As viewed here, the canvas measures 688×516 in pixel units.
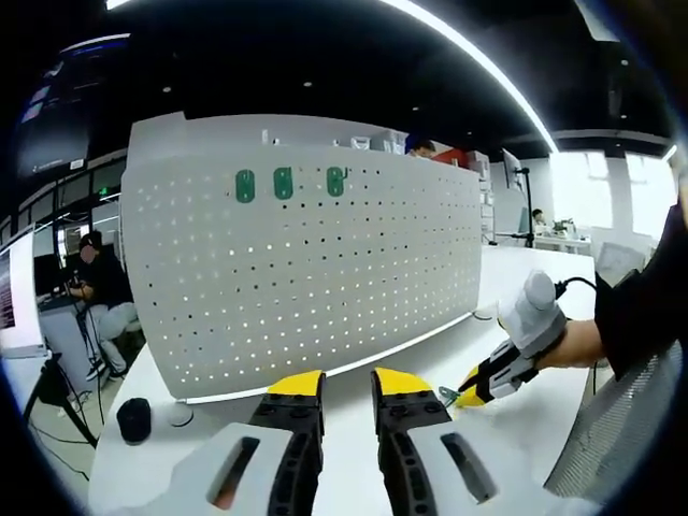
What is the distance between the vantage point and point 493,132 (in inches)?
122.96

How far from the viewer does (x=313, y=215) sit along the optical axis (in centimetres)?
31.2

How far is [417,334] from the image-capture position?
1.451 ft

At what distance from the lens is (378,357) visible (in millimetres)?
406

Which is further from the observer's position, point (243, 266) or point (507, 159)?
point (507, 159)

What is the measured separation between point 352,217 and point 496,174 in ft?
18.475

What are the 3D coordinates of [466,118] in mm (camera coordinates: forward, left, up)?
(2815, -1999, 2427)

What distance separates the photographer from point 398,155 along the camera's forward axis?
360 mm

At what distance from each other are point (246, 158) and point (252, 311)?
8.17 inches

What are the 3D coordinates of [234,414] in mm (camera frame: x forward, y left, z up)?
(257, 166, -224)

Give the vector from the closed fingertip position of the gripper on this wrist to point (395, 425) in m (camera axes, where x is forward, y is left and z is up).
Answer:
(-0.064, -0.019, -0.003)

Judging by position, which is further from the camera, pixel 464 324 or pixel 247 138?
pixel 247 138

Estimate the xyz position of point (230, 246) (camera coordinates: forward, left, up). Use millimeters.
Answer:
(268, 149, 23)

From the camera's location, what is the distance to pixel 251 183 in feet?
0.874

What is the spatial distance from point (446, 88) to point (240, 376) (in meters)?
3.455

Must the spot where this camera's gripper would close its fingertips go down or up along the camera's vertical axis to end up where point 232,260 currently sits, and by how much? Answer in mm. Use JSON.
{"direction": "up", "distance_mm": 56}

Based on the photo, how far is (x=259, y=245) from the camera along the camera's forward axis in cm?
28.5

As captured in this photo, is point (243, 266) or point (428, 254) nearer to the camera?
point (243, 266)

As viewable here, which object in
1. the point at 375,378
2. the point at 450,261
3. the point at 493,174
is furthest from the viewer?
the point at 493,174

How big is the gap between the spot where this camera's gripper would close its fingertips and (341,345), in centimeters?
25.4

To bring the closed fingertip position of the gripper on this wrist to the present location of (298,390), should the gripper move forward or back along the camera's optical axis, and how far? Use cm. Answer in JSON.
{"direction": "back", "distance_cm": 4.1}

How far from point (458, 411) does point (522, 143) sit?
5.611 metres

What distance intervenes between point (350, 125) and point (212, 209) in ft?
11.083

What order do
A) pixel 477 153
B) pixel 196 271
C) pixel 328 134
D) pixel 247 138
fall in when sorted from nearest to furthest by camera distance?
1. pixel 196 271
2. pixel 247 138
3. pixel 328 134
4. pixel 477 153

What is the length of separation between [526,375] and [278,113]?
3334 mm

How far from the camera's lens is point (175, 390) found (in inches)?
9.67

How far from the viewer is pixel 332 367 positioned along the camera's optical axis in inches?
14.28
